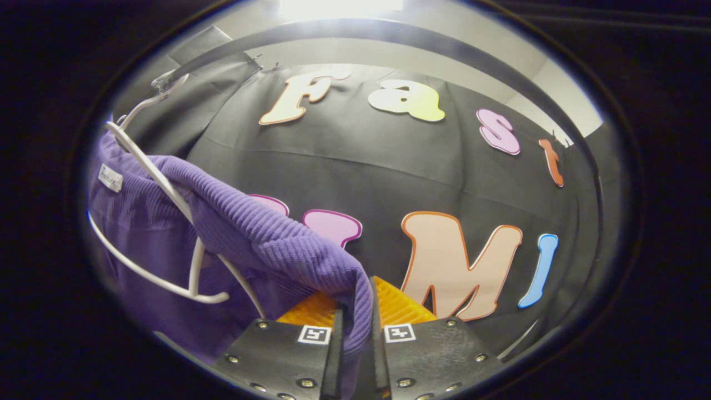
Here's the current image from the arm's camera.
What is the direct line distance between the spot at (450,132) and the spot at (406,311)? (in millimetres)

~512 millimetres

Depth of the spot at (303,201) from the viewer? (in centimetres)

~37.3 centimetres

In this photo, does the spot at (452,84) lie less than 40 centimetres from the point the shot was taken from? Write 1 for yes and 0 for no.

0

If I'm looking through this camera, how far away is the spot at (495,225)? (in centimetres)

~32.5 centimetres

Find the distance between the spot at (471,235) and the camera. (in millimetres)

~321 millimetres

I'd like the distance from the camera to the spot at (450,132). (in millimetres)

~419 millimetres

